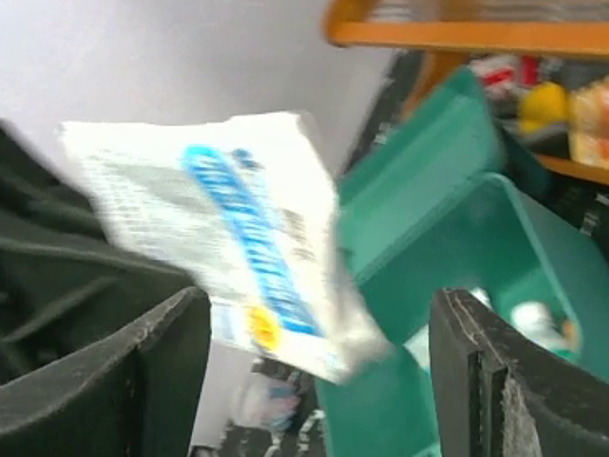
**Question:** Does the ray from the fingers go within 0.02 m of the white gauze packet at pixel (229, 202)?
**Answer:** no

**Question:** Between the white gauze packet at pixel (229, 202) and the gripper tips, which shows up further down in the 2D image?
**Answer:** the gripper tips

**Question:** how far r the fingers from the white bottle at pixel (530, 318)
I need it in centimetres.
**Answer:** 36.9 cm

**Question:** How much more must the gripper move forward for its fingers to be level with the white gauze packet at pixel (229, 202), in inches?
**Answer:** 1.9 in

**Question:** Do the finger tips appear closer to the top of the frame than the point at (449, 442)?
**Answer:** yes

